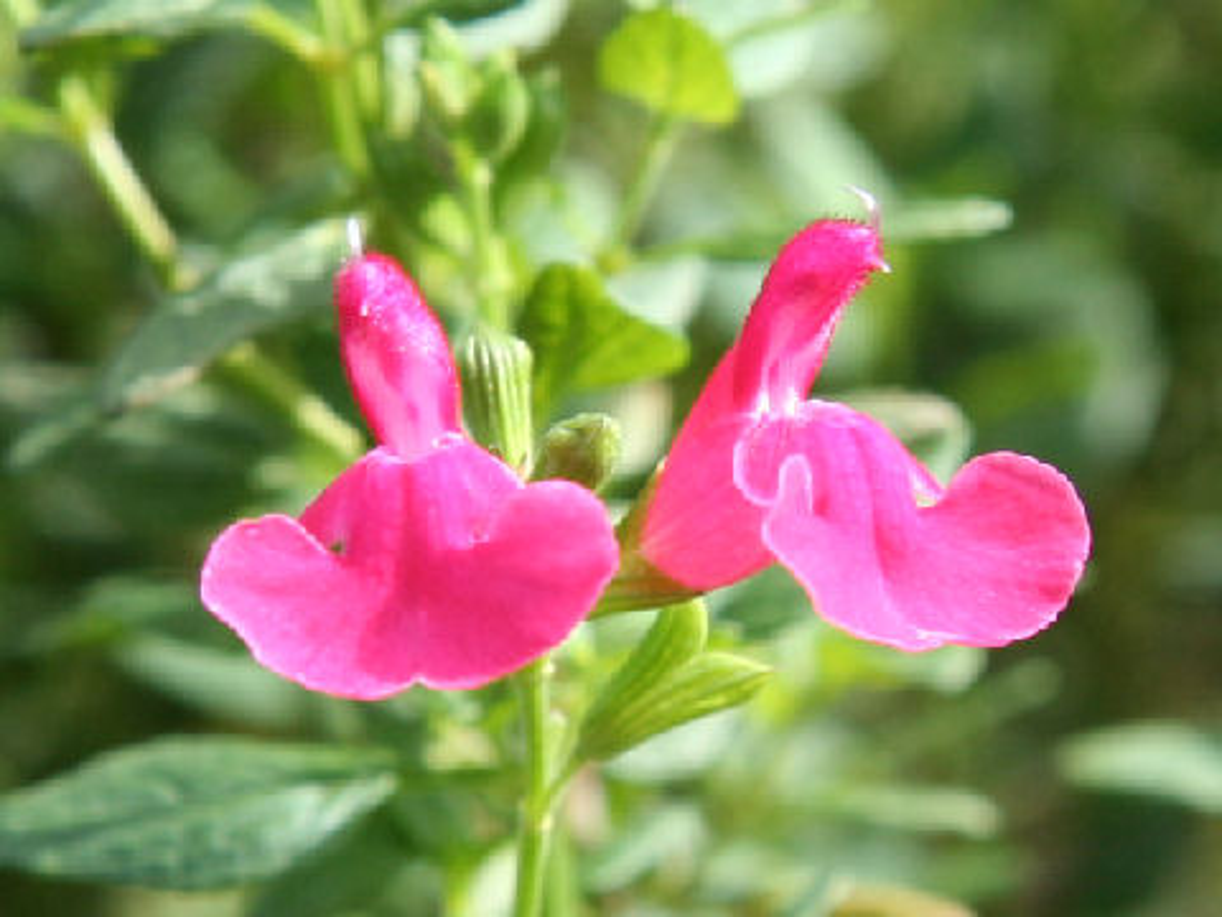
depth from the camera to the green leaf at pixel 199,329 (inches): 7.4
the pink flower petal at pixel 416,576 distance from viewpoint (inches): 6.2
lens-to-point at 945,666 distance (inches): 8.4
